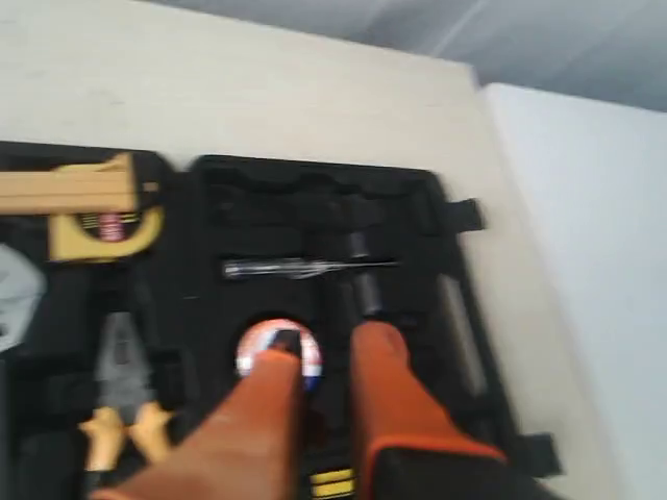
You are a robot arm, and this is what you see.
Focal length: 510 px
### In this picture, how far from the camera is pixel column 644, row 427?
506 mm

### Checking: how far is the case at column 313, row 193 from my camera right now?
399 mm

### Which is further into the scene, pixel column 570, row 263 or pixel column 312, row 229?
pixel column 570, row 263

### what is distance of pixel column 408, row 450 to the camera
70 mm

### quick check: pixel column 42, row 81 or pixel column 427, row 191 closer to cam?
pixel column 42, row 81

### Let me check the distance from pixel column 67, row 33 to the case at column 313, row 193.
204 mm

### What's the camera depth reading for pixel column 67, row 33?
360 mm

